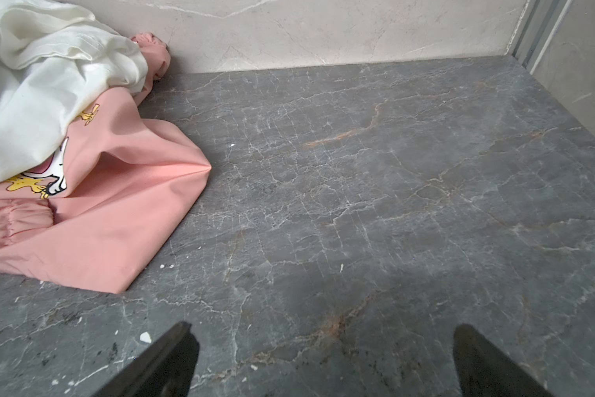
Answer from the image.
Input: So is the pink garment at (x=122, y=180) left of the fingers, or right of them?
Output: Left
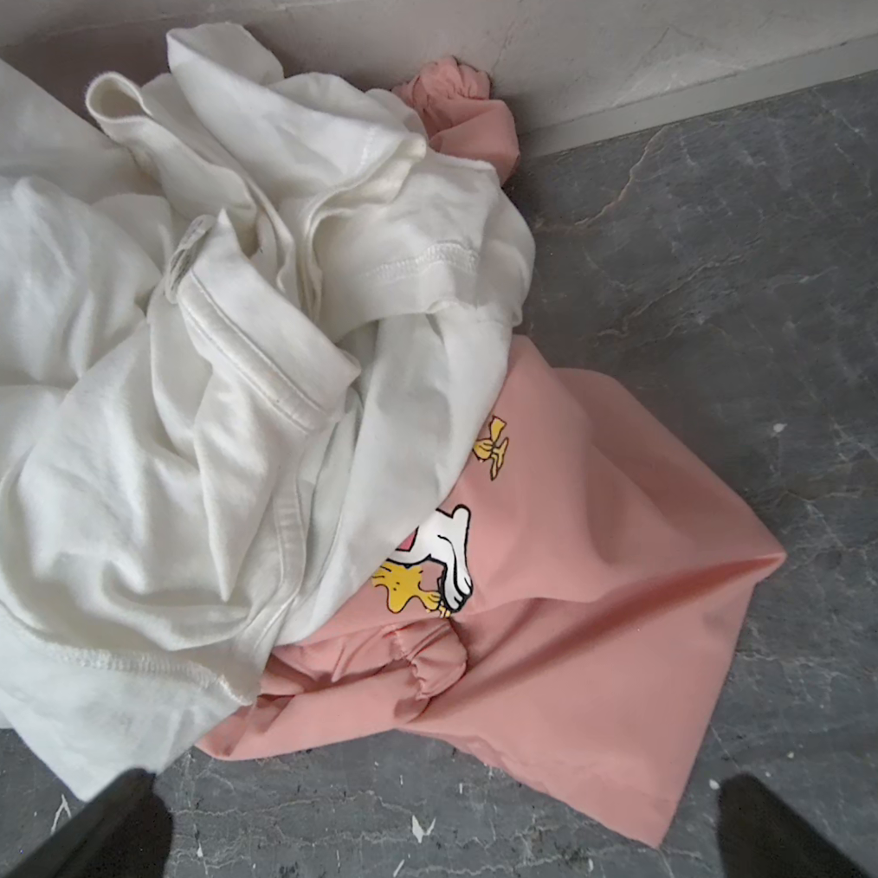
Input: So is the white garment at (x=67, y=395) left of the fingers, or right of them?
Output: Left
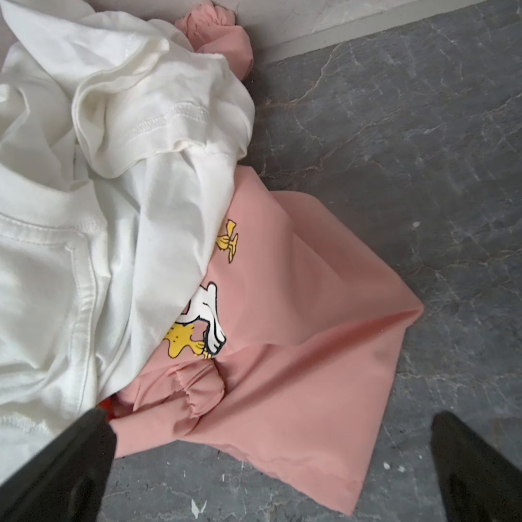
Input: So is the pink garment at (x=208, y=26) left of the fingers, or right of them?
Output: Left
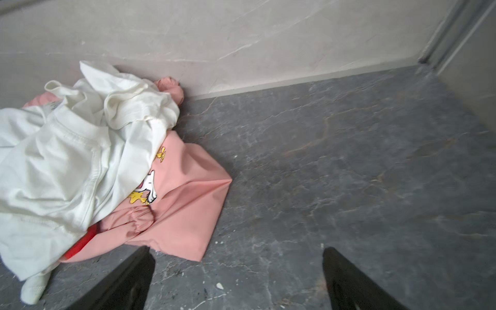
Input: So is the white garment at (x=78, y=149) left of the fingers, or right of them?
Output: Left
